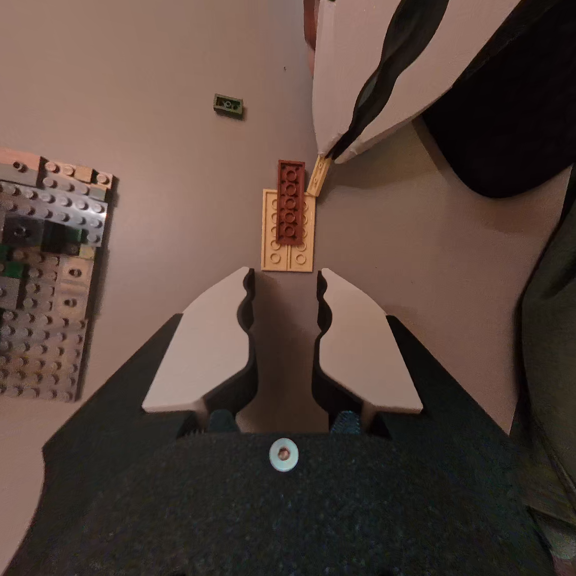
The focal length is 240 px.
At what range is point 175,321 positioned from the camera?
88 mm

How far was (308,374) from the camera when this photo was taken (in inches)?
6.25

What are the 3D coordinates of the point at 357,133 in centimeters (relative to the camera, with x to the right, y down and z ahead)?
(3.3, -7.4, 11.5)

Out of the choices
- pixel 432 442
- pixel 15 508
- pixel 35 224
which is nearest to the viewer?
pixel 432 442

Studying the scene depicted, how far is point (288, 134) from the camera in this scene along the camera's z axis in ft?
0.488

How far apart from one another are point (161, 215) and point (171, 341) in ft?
0.302

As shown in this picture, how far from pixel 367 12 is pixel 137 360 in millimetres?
136

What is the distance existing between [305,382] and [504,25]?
185 millimetres

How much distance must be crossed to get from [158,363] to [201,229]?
3.68 inches

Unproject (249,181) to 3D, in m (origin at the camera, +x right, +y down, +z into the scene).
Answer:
(-0.024, -0.065, 0.147)

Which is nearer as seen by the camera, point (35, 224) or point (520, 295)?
point (35, 224)

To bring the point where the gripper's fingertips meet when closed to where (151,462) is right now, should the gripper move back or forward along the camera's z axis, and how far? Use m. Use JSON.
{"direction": "back", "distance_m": 0.096}

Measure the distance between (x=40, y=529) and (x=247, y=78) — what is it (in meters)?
0.196

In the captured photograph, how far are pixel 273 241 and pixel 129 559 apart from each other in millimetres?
134

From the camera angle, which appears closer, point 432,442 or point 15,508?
point 432,442

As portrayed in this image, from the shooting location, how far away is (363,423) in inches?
2.54

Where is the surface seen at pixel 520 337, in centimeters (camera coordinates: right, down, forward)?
(17.4, 3.7, 18.1)

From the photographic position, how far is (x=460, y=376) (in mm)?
176

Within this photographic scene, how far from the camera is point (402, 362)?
74mm

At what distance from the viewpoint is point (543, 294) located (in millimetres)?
161

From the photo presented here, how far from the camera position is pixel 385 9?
8.2 cm

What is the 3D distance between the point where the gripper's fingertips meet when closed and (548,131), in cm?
19.0

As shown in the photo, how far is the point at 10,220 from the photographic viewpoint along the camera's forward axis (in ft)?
0.369

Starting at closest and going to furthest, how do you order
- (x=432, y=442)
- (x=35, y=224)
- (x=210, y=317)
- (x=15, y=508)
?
(x=432, y=442) → (x=210, y=317) → (x=35, y=224) → (x=15, y=508)

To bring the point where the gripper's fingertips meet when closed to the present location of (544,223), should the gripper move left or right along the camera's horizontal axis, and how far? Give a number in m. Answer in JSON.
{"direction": "right", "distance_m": 0.191}

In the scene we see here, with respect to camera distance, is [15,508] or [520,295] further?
[520,295]

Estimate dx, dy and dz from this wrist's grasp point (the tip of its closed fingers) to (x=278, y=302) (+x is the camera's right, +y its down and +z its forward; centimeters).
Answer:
(-0.5, 1.8, 1.0)
